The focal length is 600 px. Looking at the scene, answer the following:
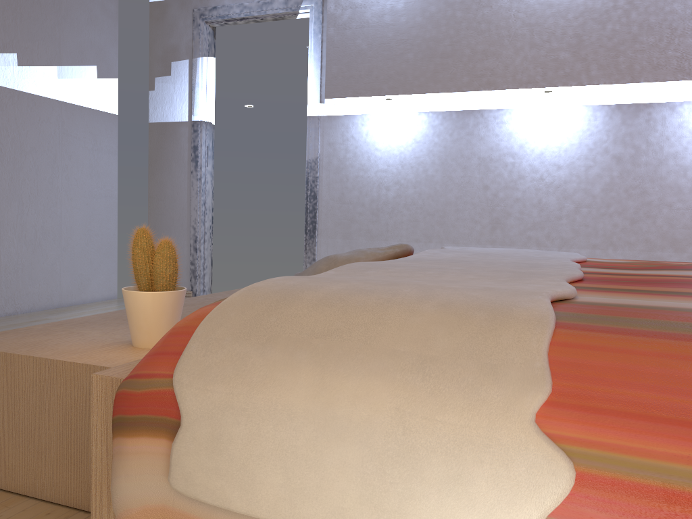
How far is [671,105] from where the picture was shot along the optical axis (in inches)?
130

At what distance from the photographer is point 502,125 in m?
3.63

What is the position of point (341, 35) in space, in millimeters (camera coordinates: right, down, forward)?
(-27, -1396, 3734)

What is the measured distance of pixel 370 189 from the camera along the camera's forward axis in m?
3.95

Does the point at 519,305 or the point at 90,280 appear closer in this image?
the point at 519,305

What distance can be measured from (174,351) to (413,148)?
10.4 feet

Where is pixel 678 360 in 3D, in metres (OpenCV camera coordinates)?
(0.37, 0.11, 0.67)

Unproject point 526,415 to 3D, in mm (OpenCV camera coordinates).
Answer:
(198, 172, 658)

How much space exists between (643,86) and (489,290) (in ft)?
9.47

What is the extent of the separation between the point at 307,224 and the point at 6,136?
1.88 m

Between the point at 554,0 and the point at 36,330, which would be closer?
the point at 36,330

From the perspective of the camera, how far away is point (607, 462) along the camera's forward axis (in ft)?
2.04

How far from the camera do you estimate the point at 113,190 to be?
4241 mm

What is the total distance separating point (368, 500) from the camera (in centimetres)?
69

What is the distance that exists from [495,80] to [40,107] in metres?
2.72

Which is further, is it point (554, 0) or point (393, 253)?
point (554, 0)

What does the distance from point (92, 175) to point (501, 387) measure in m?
3.93

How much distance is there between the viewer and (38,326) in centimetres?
158

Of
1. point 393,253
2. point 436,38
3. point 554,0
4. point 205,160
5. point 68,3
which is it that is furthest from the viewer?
point 205,160

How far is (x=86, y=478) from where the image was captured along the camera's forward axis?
1213 mm

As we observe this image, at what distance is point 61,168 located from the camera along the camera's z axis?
150 inches

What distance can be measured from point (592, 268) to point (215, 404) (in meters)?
1.24

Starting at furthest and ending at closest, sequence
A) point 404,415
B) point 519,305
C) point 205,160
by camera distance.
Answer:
point 205,160, point 519,305, point 404,415
